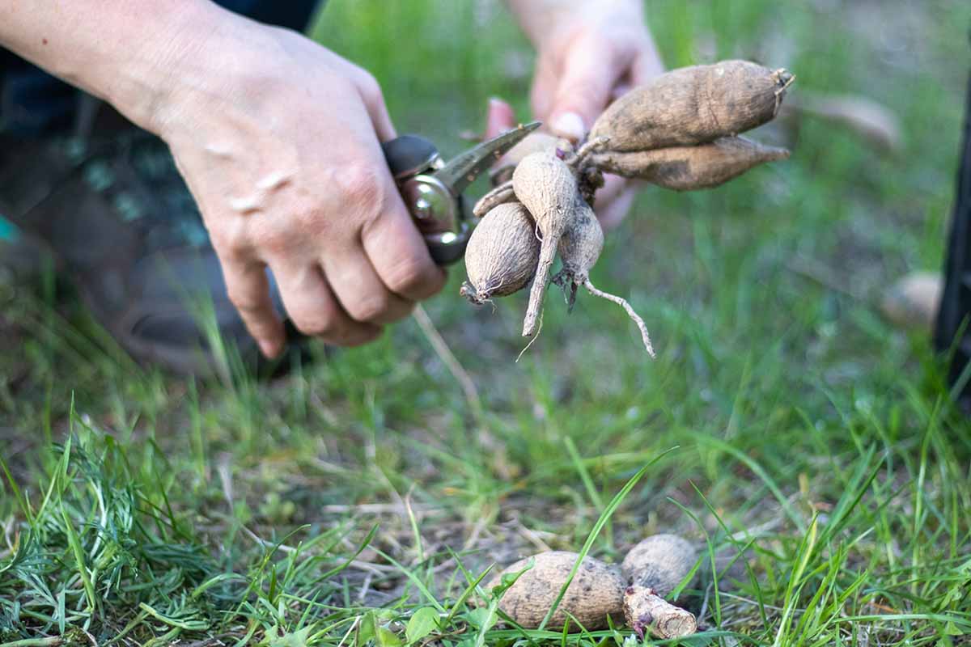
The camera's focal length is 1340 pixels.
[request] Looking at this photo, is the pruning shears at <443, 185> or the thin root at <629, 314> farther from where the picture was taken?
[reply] Farther: the pruning shears
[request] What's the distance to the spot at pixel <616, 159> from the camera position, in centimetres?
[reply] I'd say 52.6 cm.
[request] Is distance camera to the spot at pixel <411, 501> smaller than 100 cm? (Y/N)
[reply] Y
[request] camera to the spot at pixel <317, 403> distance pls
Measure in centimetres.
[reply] It's about 64.7 cm away.
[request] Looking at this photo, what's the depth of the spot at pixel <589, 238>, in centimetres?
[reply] About 48.8 cm from the camera.
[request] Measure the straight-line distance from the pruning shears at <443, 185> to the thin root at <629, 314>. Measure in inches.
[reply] About 4.4 in, straight-line.
